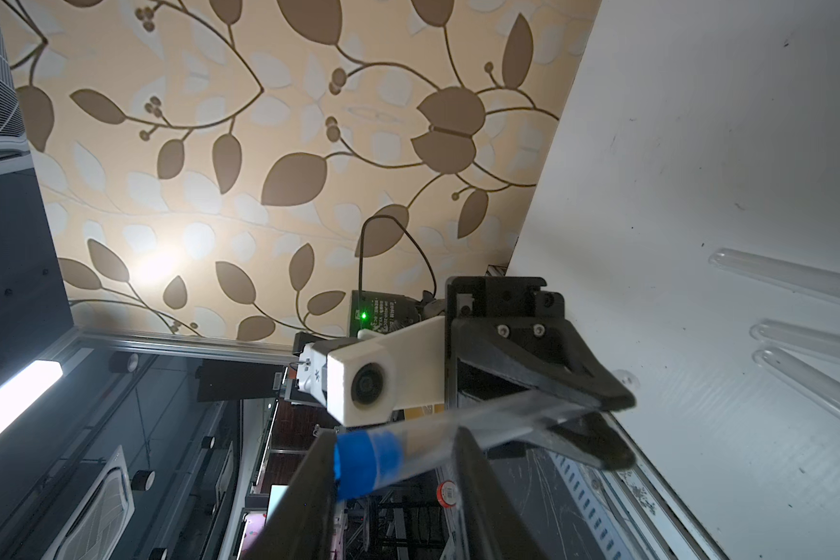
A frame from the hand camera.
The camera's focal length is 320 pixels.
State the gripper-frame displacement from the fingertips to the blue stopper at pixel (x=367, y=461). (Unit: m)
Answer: left by 0.006, down by 0.002, back by 0.002
